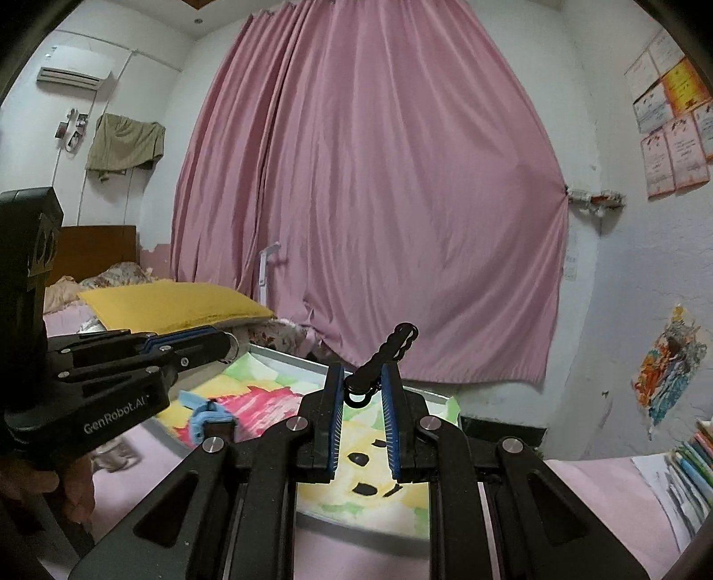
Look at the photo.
Q: Distance of pixel (358, 107) from the lens (m)? Answer in JSON.
A: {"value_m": 1.222}
Q: distance from camera to pixel (482, 409) (m)? Answer in JSON.
A: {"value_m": 1.292}
Q: Does this frame include the tray? Answer in JSON.
A: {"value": true}
